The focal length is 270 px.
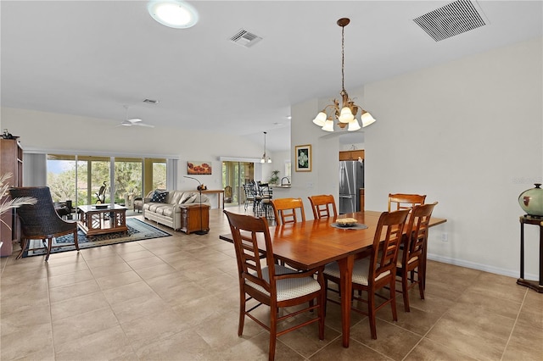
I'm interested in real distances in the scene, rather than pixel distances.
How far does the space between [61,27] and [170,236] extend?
3842mm

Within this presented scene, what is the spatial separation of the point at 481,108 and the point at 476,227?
1.55m

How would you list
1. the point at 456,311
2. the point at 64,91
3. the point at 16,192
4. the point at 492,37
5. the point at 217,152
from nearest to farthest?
the point at 456,311 < the point at 492,37 < the point at 16,192 < the point at 64,91 < the point at 217,152

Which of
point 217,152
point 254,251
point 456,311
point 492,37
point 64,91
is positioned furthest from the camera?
point 217,152

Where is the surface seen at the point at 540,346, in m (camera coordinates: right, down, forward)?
(1.94, 1.20, 1.96)

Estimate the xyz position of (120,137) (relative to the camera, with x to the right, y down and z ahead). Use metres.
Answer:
(-4.37, -1.24, 7.88)

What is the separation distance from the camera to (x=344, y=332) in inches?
76.7

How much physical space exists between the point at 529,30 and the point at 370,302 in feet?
11.2

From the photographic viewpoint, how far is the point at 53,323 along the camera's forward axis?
7.54 feet

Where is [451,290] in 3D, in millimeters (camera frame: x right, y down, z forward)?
(1929, 1176, 2904)

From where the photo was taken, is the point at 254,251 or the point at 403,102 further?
the point at 403,102

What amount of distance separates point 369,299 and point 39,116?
8.22m

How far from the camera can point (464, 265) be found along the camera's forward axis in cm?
363

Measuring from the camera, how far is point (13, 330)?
86.0 inches

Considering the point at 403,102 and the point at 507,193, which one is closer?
the point at 507,193

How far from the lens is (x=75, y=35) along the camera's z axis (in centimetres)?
299

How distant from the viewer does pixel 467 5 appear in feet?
8.21

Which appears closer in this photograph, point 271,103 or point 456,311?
point 456,311

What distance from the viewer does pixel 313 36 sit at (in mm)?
3029

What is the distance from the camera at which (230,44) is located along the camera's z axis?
322 cm

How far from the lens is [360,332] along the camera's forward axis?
2137mm

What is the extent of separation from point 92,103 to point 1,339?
515cm

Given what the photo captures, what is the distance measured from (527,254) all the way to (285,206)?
293cm
